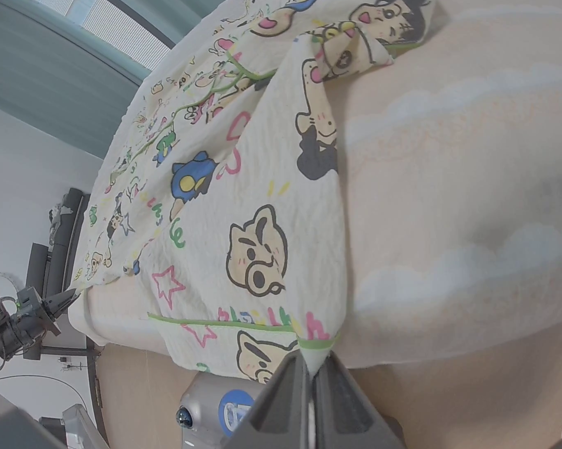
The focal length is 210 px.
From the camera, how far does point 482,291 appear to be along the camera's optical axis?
2.03 inches

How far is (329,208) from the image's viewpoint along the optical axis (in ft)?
0.273

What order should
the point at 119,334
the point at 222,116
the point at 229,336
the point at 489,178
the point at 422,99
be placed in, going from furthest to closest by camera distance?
1. the point at 119,334
2. the point at 222,116
3. the point at 229,336
4. the point at 422,99
5. the point at 489,178

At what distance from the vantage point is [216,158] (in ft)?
0.483

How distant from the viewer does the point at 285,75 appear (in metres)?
0.101

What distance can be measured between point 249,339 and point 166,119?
327 mm

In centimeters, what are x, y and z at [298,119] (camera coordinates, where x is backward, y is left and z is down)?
(-9.5, -0.7, -4.9)

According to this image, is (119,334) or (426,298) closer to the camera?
(426,298)

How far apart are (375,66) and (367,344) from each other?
147 mm

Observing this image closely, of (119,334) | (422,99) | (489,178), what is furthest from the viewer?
(119,334)

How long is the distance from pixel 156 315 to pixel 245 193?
0.117 metres

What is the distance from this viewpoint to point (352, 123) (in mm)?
95

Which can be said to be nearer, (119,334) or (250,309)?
(250,309)

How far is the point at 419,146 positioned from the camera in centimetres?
7.6

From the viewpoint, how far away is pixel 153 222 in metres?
0.187

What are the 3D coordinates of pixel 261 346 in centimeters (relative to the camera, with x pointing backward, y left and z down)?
(-9.5, 1.1, 6.0)

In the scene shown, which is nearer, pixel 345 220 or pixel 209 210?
pixel 345 220

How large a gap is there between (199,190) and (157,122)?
11.07 inches

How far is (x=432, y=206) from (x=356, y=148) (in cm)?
4.2

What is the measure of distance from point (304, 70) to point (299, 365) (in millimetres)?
132

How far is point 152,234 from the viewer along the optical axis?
0.604ft

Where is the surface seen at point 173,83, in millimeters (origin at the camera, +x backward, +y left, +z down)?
(-355, 214, -274)

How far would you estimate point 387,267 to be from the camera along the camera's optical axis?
0.231ft
